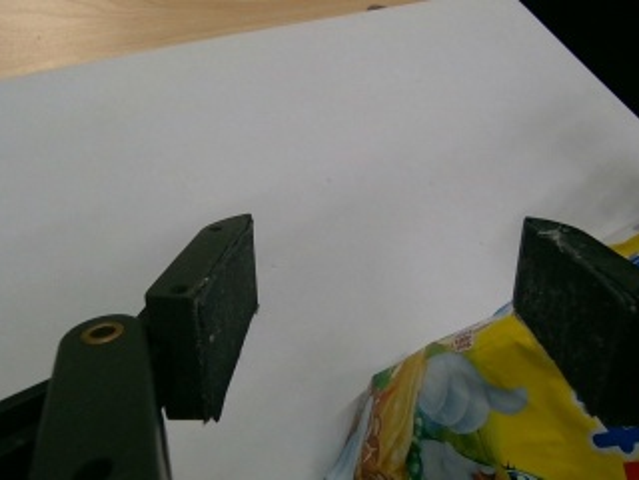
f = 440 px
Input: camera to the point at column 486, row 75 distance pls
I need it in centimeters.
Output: 42.1 centimeters
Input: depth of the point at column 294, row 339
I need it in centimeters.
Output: 21.9 centimeters
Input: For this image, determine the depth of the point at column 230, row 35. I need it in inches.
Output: 12.4 inches
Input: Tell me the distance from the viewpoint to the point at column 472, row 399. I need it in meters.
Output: 0.139 meters
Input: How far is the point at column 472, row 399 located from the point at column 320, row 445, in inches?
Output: 3.4 inches
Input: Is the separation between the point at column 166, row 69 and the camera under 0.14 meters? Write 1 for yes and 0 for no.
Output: 0
